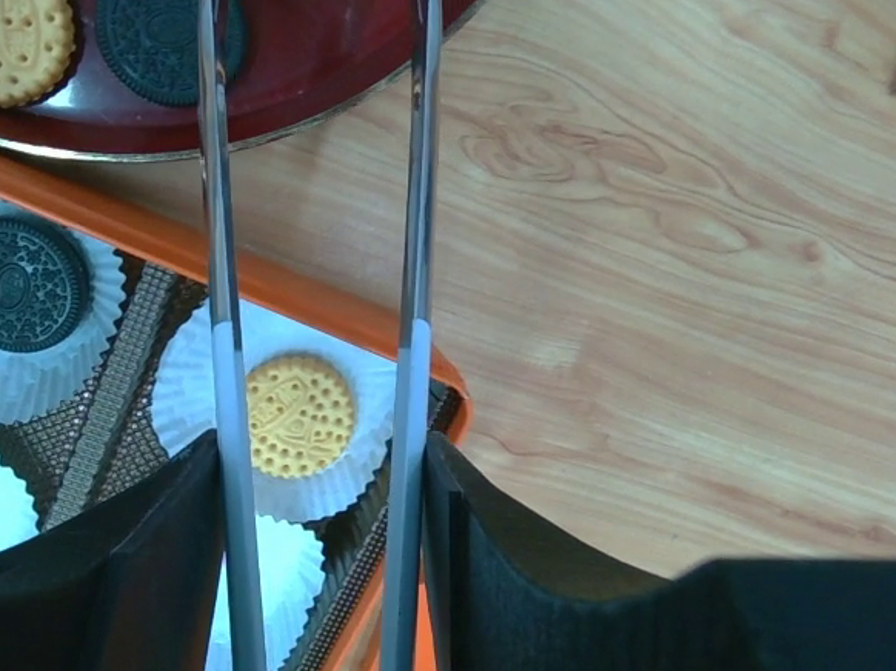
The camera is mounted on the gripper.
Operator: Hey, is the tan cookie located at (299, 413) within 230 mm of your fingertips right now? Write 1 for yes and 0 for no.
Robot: 1
